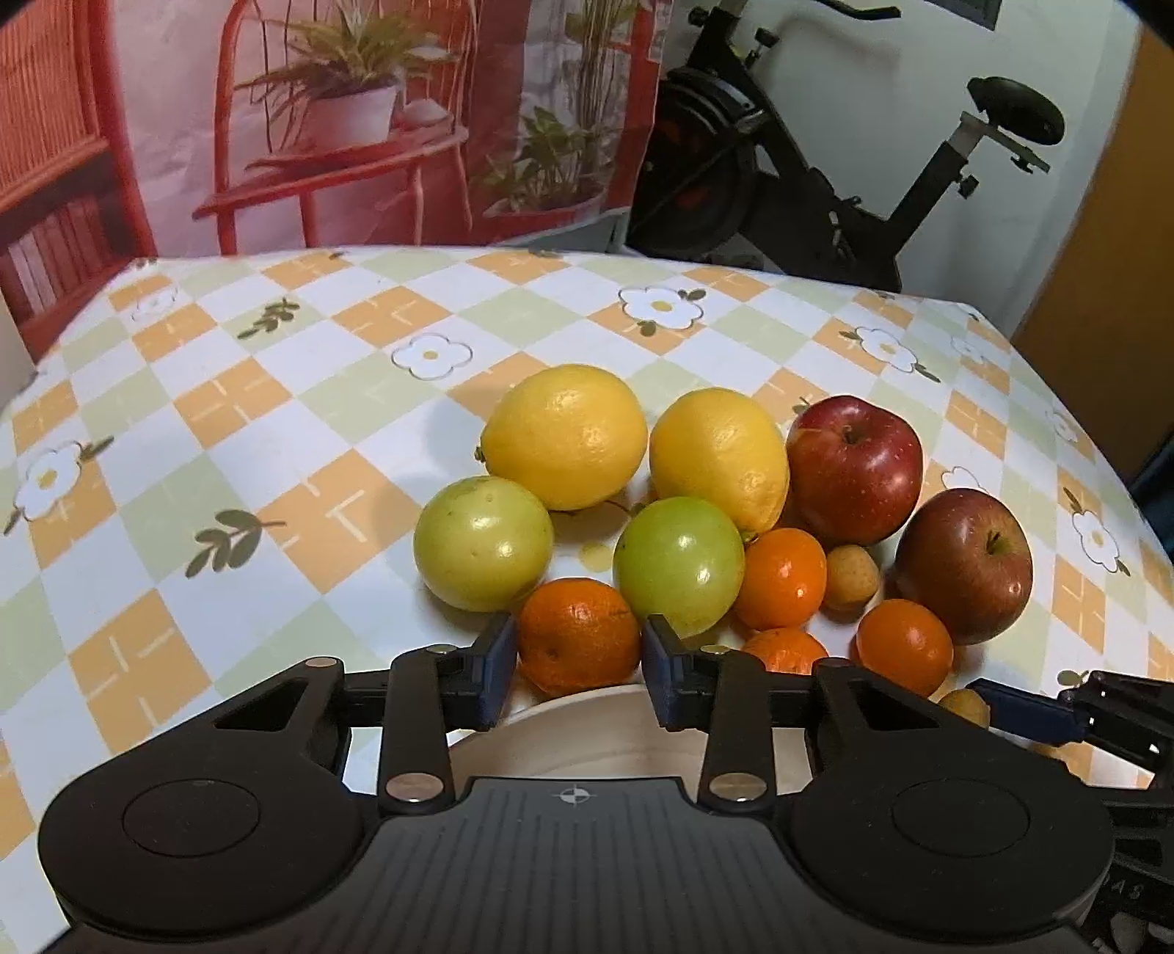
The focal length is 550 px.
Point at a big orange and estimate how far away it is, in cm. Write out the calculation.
Position in the image: (577, 627)
Endpoints: (577, 577), (579, 690)
Size in the image = sqrt((579 - 577)**2 + (690 - 577)**2) = 113 px
Physical size ~ 3.3 cm
Depth = focal length * physical size / size in the image = 550 * 3.3 / 113 = 16.1 cm
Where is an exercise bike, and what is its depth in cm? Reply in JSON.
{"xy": [703, 187], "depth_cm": 112.4}
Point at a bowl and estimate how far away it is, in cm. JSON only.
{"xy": [601, 733], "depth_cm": 15.1}
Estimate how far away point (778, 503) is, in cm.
20.0
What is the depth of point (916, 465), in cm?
19.4
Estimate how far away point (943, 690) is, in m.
0.186
